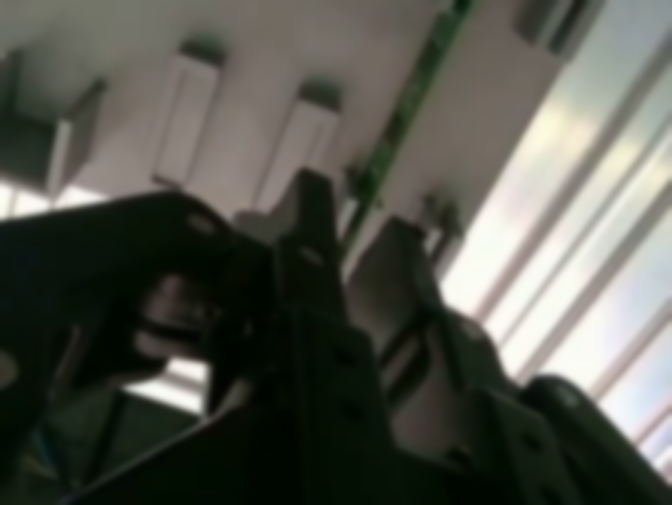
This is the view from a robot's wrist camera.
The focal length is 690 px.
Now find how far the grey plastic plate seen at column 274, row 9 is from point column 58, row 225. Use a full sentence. The Euclidean distance from point column 58, row 225 to the grey plastic plate seen at column 274, row 9 measures 6.9 inches.
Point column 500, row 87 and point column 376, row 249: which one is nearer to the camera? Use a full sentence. Between point column 500, row 87 and point column 376, row 249, the lens is nearest to point column 376, row 249.
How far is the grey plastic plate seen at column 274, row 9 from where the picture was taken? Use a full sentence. The grey plastic plate seen at column 274, row 9 sits 9.9 inches from the camera.
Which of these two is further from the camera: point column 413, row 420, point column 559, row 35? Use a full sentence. Of point column 413, row 420 and point column 559, row 35, the one farther from the camera is point column 559, row 35.
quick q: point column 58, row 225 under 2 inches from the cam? No
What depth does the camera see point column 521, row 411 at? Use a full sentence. Along the camera's viewing axis, point column 521, row 411 is 4.0 inches out.
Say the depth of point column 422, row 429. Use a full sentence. The camera is separated from point column 422, row 429 by 4.5 inches.
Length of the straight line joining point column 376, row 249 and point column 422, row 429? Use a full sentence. Measured in 3D, the distance from point column 376, row 249 to point column 422, row 429 is 2.1 inches.
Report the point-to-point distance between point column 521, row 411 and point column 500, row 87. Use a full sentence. The vector from point column 521, row 411 to point column 500, row 87 has a length of 7.5 inches.
